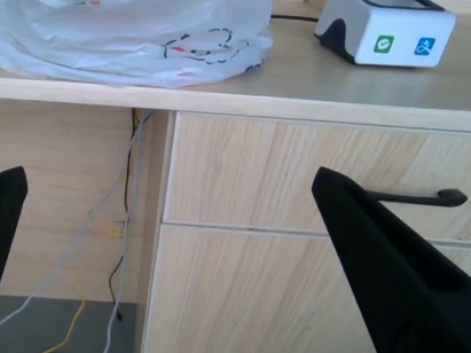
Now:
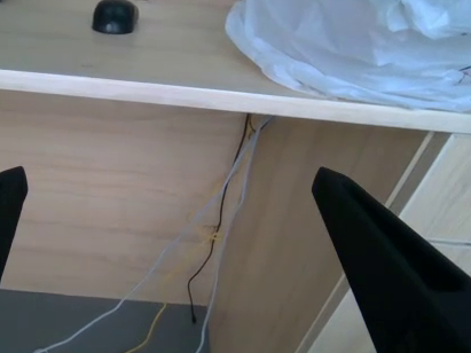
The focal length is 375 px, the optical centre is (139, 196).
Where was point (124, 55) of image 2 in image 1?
out of view
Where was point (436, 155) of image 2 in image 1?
[173, 134]
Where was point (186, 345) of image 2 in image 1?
[107, 343]
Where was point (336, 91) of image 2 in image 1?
[35, 69]
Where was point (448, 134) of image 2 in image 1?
[174, 112]
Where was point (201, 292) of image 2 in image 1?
[125, 290]
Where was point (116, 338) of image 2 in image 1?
[37, 337]
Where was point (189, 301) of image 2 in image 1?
[112, 299]
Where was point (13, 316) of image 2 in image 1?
out of view
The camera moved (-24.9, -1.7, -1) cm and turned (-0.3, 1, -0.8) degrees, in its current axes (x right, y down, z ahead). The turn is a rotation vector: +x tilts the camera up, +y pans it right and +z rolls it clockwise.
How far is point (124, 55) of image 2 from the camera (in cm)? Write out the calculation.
In image 1: out of view, so can't triangulate
Depth ~ 36.2 cm
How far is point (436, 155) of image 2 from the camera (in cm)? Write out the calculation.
In image 1: (173, 134)
Lens distortion: too large to triangulate
Depth ~ 33.7 cm
